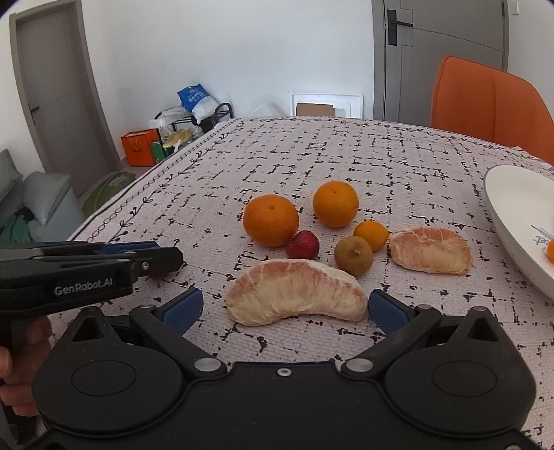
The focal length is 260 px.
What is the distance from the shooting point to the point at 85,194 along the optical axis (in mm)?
1945

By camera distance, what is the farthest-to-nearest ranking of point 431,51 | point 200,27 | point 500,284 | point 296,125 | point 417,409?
point 200,27, point 431,51, point 296,125, point 500,284, point 417,409

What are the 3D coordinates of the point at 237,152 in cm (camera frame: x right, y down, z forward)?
(-6.8, -10.9, 35.7)

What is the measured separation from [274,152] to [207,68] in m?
1.745

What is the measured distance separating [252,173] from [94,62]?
8.699 feet

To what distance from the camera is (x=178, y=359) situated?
0.057 meters

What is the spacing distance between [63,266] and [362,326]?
0.557ft

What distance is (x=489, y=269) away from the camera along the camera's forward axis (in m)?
0.157

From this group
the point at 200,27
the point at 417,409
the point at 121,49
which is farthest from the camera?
the point at 121,49

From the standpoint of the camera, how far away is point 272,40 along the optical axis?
135.0 cm

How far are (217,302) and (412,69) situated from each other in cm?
163.4

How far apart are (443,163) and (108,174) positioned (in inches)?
111.96

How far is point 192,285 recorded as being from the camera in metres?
0.181

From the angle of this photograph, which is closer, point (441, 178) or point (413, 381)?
point (413, 381)

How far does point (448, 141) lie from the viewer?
1.128ft

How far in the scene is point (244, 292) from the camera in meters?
0.157

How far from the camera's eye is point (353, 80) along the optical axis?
1.376 meters

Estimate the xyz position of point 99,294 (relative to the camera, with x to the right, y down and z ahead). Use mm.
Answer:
(-93, 33, 103)

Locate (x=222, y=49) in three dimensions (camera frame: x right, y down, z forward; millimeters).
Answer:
(-433, -1254, 1465)

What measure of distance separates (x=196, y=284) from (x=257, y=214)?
2.73 inches

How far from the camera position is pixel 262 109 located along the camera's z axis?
153.4 centimetres

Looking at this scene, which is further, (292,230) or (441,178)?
(441,178)

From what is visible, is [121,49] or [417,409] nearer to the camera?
[417,409]
